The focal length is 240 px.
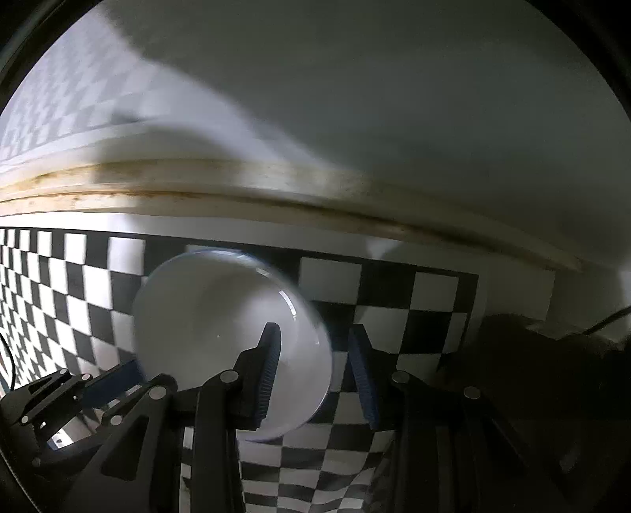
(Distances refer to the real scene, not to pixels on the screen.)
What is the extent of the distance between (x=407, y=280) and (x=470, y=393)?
0.120m

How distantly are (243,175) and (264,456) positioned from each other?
0.863 feet

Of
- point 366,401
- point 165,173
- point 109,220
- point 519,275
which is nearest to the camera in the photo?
point 366,401

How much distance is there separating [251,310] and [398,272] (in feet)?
0.372

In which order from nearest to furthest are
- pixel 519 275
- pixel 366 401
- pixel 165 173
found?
pixel 366 401 → pixel 165 173 → pixel 519 275

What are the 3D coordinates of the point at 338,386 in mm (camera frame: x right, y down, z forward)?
(21, 100, 187)

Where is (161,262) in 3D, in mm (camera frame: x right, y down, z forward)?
(-122, -5, 167)

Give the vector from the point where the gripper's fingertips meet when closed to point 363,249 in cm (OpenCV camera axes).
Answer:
(3.5, -5.0, 4.3)

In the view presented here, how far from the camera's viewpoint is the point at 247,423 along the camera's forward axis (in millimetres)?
62

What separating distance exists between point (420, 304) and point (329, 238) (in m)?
0.091

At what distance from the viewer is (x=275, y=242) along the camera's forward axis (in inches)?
6.67

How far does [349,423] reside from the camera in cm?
19.2

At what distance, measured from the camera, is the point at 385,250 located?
173mm

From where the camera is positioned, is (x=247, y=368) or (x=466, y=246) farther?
(x=466, y=246)

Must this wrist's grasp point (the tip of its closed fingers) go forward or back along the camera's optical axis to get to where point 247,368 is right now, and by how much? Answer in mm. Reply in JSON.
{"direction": "back", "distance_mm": 44}

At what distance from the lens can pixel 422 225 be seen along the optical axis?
0.166 m

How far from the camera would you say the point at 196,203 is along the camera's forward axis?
0.162 metres

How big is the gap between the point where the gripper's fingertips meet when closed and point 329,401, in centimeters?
10.1

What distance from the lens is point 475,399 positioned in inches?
2.36

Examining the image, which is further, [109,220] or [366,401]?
[109,220]

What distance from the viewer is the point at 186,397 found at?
0.219 feet

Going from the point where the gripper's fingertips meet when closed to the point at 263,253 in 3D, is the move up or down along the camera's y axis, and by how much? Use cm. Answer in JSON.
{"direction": "up", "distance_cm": 4.7}

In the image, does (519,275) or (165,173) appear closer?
(165,173)

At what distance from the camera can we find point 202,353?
0.552 feet

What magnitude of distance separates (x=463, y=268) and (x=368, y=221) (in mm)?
95

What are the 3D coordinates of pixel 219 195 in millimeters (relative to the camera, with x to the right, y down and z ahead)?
(-68, -53, 160)

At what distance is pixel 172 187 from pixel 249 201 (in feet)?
0.195
